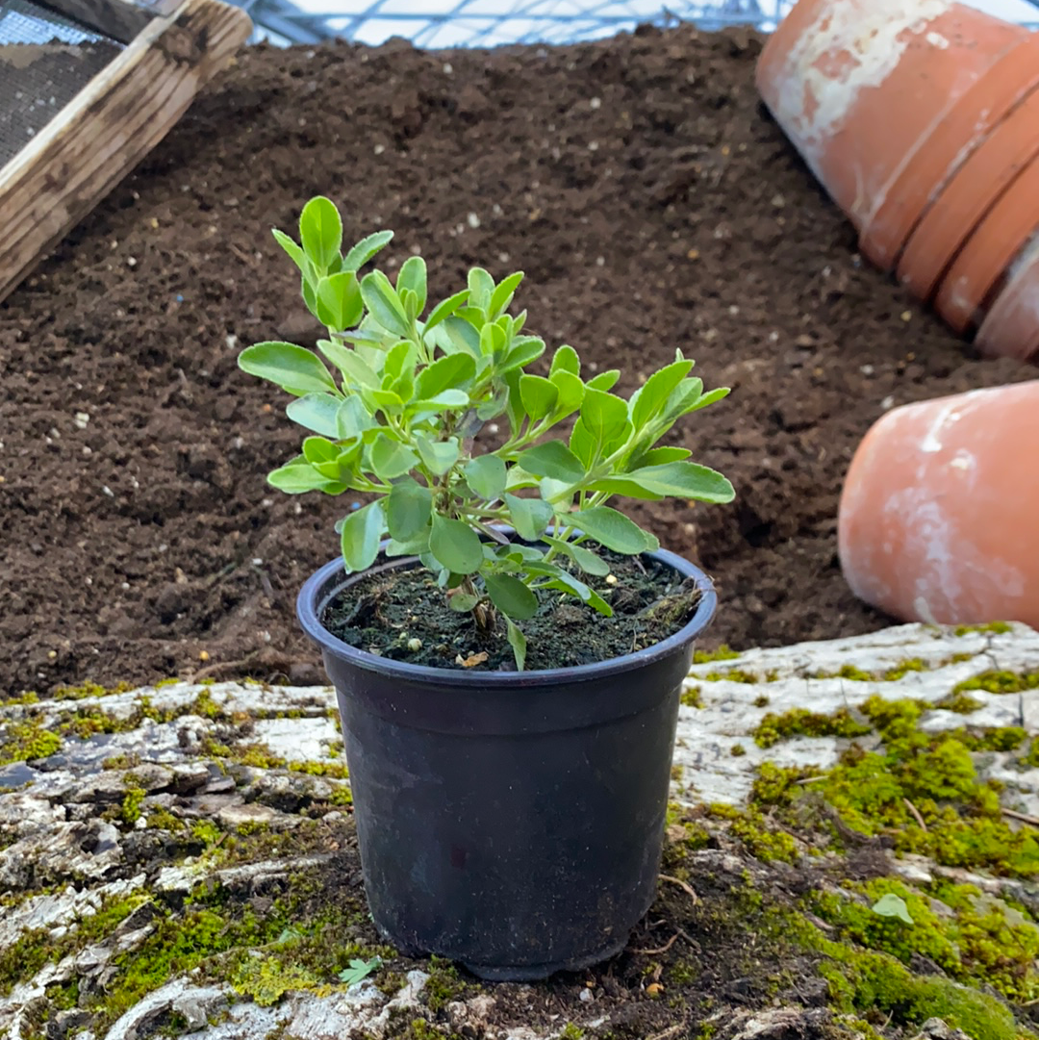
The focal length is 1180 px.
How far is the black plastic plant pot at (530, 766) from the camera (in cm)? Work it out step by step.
Opposite edges: (318, 570), (618, 951)
True size: about 11.6 cm
Apparent size = sqrt((618 - 318)^2 + (951 - 570)^2) = 485 px
Depth = focal length * true size / apparent size = 1180 * 11.6 / 485 = 28.2 cm
